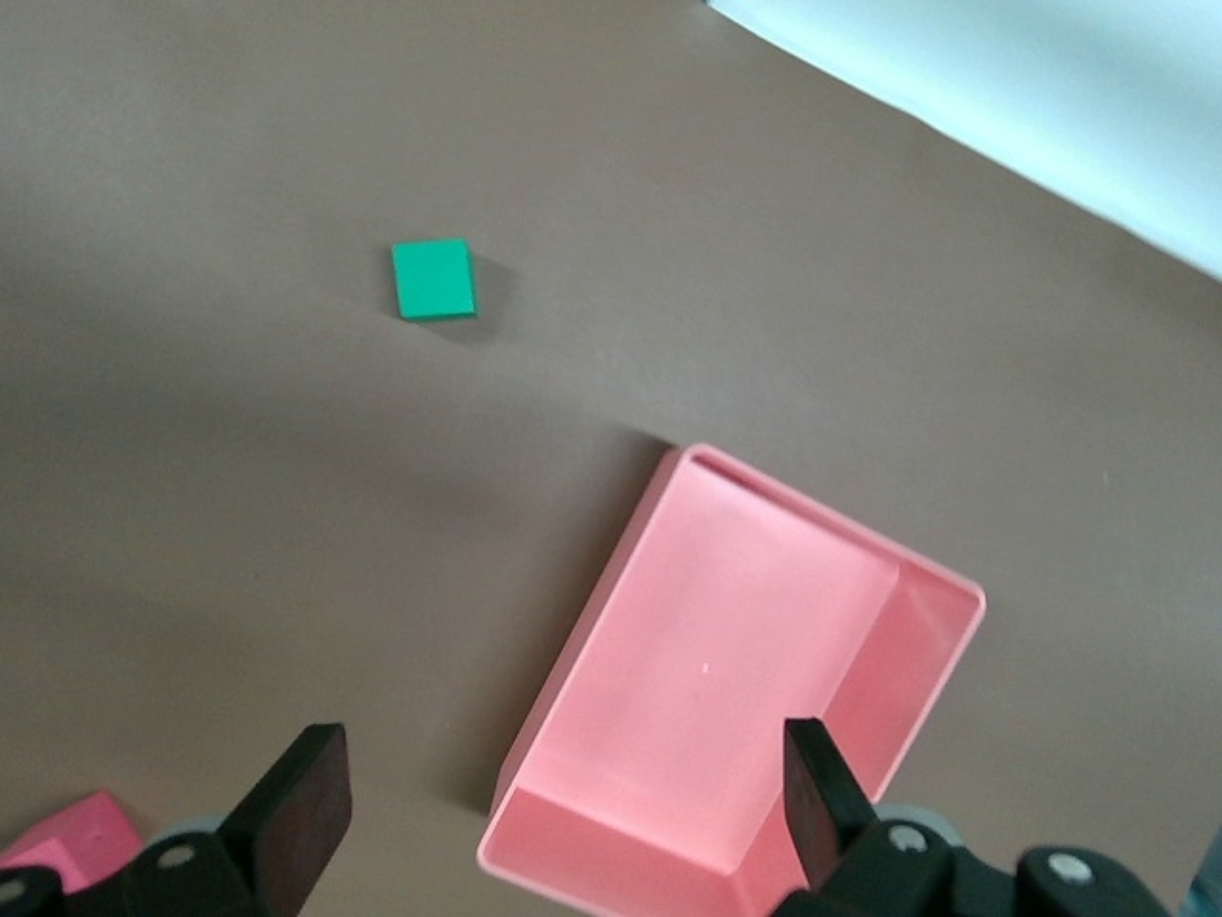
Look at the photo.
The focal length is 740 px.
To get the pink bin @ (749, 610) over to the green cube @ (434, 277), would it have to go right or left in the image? Left.
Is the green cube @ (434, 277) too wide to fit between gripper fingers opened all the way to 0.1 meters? No.
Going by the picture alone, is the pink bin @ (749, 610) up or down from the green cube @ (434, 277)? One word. Down.
